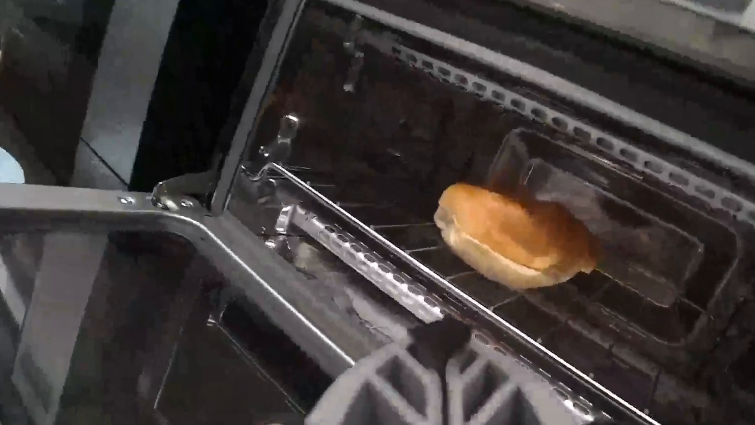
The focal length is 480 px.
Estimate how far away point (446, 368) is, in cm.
9.5
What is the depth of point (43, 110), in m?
0.384
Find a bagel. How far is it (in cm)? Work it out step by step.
Position in the image: (511, 237)
Edges: (435, 224), (597, 261)
Size in pixels = sqrt((597 - 435)^2 + (261 - 224)^2) = 166 px
True size: about 9.5 cm
Depth = focal length * true size / size in pixels = 480 * 9.5 / 166 = 27.5 cm
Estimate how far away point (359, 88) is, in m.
0.343
